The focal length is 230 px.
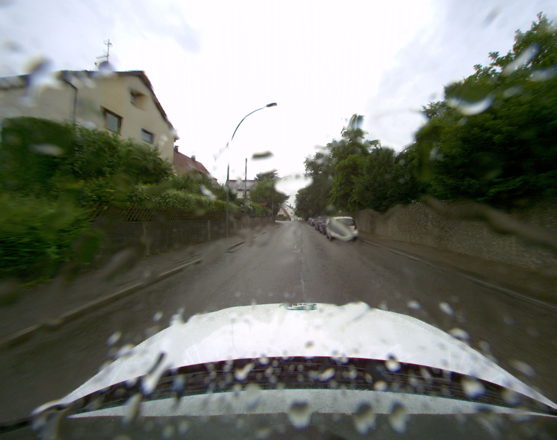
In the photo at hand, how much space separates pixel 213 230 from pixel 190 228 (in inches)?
125

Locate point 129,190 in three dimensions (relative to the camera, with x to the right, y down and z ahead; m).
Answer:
(-5.29, -1.05, 8.71)

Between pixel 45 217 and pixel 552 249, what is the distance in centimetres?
1220

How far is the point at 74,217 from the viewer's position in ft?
20.9

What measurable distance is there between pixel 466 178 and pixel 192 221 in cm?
1220

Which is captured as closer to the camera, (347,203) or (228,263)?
(228,263)

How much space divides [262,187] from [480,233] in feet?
147

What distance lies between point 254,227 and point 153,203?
2018 cm

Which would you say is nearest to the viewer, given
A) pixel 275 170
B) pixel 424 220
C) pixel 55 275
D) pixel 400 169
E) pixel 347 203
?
pixel 55 275

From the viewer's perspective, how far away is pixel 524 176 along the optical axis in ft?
20.7

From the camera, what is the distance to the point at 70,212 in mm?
6499

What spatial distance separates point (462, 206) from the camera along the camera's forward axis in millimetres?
8695

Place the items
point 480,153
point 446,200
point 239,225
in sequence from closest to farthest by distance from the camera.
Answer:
point 480,153 → point 446,200 → point 239,225

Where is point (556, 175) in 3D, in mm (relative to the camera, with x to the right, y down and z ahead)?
(7052, -1118, 5361)

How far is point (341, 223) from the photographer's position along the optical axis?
47.6ft

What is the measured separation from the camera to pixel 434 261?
6971 millimetres

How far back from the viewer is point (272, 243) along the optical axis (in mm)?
13782

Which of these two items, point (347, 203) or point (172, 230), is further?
point (347, 203)

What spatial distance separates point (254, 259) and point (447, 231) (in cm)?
823

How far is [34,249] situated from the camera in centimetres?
528

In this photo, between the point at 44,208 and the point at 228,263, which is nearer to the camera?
the point at 44,208

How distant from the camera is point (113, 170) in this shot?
836cm

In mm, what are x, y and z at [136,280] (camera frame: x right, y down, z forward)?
(-3279, 1390, 5663)
